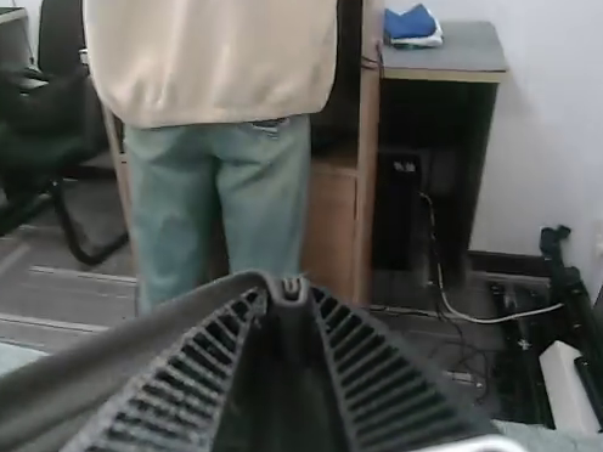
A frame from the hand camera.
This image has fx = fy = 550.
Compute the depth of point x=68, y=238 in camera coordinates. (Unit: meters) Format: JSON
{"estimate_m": 1.79}
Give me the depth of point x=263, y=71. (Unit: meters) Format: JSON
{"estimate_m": 0.86}
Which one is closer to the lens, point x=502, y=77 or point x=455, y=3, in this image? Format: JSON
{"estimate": "point x=502, y=77"}
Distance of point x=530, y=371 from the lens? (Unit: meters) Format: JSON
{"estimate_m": 1.44}
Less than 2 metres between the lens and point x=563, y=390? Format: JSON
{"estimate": true}
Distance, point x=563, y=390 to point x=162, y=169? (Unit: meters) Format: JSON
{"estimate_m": 1.03}
